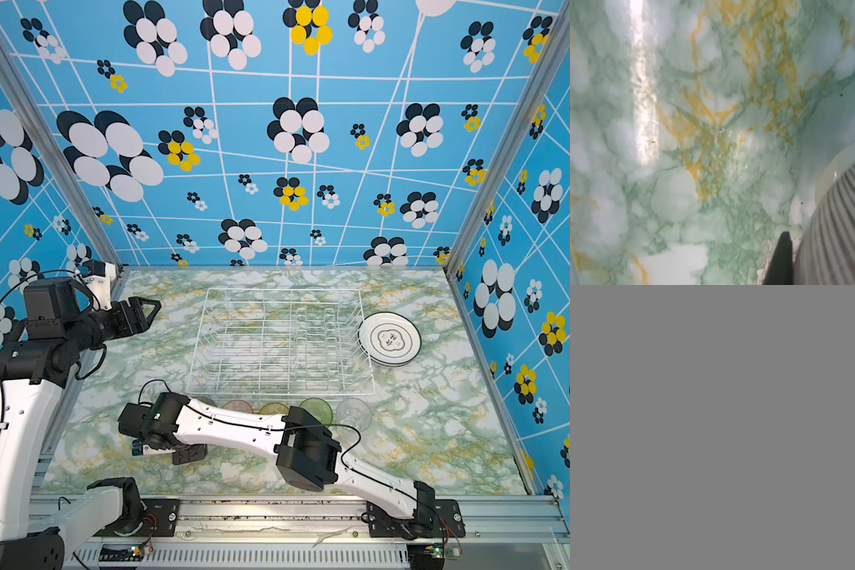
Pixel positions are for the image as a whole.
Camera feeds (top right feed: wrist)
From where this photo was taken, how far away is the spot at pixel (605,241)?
Approx. 0.159 meters
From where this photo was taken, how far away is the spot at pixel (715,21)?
Approx. 0.093 meters
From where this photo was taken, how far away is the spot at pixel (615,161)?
Approx. 0.131 meters
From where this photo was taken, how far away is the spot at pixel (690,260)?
Approx. 0.168 meters
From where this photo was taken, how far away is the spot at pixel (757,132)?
Approx. 0.117 meters
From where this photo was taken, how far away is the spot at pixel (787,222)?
Approx. 0.149 meters
